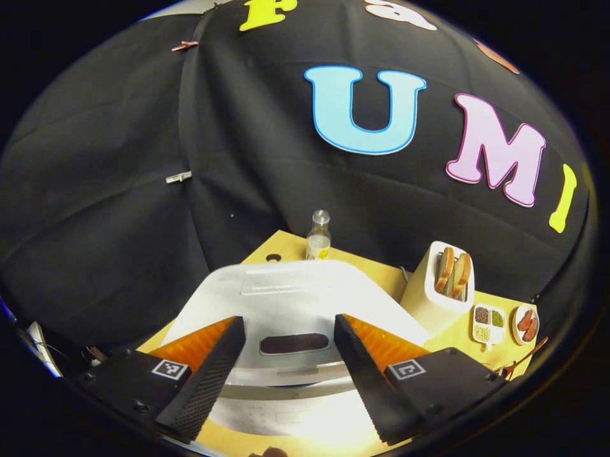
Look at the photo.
Input: Depth check: which is nearer the camera, the surface at <427, 157> or the surface at <248, 150>? Format: JSON
Output: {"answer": "surface at <427, 157>"}
Input: The surface at <351, 365> is how far from the camera? In cm, please. A rough figure will do. Format: JSON
Output: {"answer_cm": 10}
Input: how far away is the surface at <314, 181> from the camera in this shot
In cm, please. A rough figure will do. Format: JSON
Output: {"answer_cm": 57}
